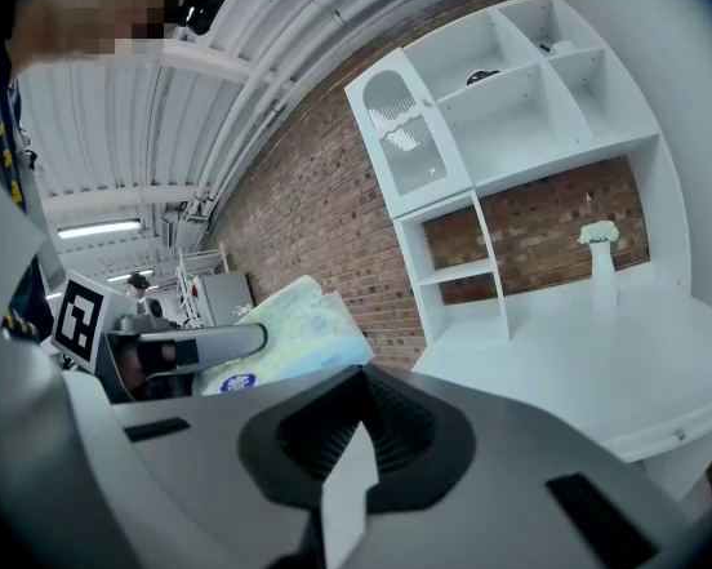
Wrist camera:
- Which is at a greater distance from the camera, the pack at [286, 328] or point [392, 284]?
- Point [392, 284]
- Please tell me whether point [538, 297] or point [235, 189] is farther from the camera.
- Point [235, 189]
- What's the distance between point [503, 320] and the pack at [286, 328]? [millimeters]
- Roughly 661 mm
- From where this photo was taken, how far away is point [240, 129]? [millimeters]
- Roughly 1365 mm
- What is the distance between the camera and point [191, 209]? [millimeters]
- Roughly 2165 mm
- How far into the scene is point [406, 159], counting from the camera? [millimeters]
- Roughly 589 mm
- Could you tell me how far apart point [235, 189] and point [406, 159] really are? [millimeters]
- Roughly 2406 mm
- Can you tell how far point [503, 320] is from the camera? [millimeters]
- Roughly 540 mm
